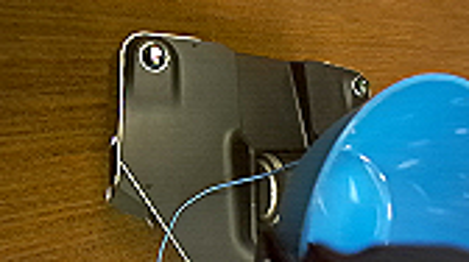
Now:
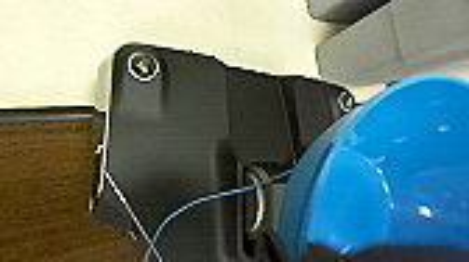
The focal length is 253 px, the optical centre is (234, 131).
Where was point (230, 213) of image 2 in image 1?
[243, 200]
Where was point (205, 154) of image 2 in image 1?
[217, 144]
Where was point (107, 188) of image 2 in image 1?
[124, 179]
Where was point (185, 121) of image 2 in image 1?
[197, 111]
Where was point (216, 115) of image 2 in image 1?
[227, 104]
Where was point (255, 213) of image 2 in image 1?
[269, 199]
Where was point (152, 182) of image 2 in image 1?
[166, 172]
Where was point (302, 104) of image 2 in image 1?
[314, 91]
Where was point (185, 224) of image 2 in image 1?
[199, 212]
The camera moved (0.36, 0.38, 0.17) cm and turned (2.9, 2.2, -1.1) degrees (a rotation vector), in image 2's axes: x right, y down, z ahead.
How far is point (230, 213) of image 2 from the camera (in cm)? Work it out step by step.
Same point in image 1: (243, 200)
Lens distortion: small
Corrected for the turn = (243, 200) rotated by (-2.9, -2.2, 1.1) degrees = (232, 214)
Disparity in x = 232 - 230 = 2 px, too small to triangulate
Estimated depth ~ 43.9 cm
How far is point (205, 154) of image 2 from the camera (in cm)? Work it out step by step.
Same point in image 1: (217, 144)
Lens distortion: small
Corrected for the turn = (217, 144) rotated by (-2.9, -2.2, 1.1) degrees = (207, 157)
Disparity in y = 157 - 154 = 3 px, too small to triangulate
Estimated depth ~ 47.2 cm
